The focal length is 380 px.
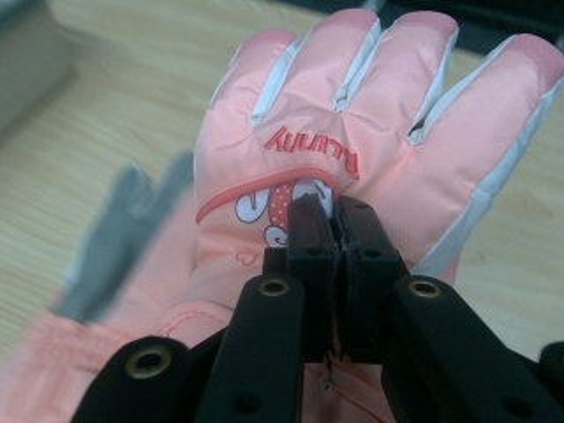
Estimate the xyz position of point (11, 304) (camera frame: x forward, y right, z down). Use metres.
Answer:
(0.250, -0.176, 0.060)

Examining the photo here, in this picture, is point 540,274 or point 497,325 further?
point 540,274

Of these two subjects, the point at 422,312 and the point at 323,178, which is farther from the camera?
the point at 323,178

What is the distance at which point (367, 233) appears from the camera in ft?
0.28

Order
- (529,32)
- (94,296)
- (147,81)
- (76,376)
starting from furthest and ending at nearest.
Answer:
1. (529,32)
2. (147,81)
3. (94,296)
4. (76,376)

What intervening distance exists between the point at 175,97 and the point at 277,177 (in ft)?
0.93

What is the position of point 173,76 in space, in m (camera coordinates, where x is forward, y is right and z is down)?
(0.380, -0.107, -0.134)

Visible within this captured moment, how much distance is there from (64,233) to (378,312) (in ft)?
0.89

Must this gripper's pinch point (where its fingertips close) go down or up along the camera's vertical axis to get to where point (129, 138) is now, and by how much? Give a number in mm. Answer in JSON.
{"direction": "up", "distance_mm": 70}

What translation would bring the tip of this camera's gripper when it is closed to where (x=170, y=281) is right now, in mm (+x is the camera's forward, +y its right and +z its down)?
(114, -76, 34)

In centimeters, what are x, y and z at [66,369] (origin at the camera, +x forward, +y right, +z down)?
(21.8, -12.2, 8.9)

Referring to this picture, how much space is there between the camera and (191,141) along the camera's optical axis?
33.2 cm

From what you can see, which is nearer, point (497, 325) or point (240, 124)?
point (240, 124)

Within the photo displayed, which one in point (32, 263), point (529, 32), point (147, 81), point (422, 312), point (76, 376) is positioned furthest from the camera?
point (529, 32)

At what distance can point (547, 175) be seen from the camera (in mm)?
322

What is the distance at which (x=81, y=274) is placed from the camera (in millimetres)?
251

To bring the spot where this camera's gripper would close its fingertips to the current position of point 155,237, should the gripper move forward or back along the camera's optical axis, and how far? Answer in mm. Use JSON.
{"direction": "forward", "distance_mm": 143}

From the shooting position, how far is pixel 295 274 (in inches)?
3.02

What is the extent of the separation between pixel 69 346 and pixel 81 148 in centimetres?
17.1

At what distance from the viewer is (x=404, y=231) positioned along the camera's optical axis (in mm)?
113

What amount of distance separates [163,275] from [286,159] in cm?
14.1

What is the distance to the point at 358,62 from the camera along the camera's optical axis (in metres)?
0.14

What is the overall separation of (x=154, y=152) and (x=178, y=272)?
0.452 feet

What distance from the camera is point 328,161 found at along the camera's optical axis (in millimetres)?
115

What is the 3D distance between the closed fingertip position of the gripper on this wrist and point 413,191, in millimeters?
31

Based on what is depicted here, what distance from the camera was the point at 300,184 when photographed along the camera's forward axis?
0.375 ft

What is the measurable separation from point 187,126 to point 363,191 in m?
0.26
